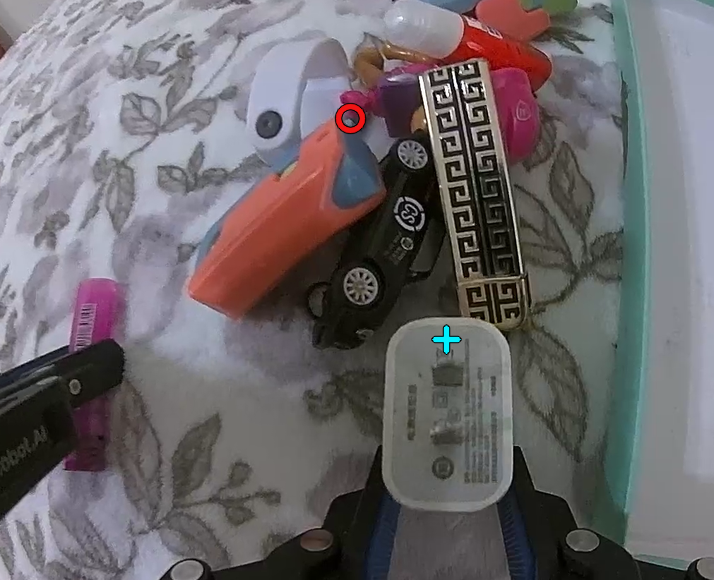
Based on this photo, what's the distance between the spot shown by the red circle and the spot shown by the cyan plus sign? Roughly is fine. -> 111 millimeters
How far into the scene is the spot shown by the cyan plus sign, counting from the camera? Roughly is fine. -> 92 millimeters
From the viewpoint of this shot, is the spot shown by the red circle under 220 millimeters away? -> yes
